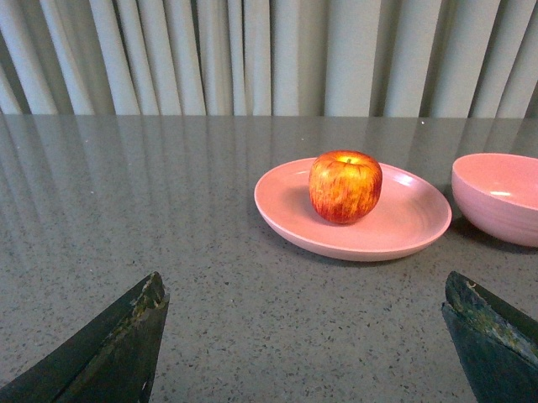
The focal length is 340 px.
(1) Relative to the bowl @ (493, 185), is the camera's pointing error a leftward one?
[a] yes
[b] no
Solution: a
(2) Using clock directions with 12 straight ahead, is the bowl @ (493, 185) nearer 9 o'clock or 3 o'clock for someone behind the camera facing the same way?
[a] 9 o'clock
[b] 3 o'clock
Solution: b
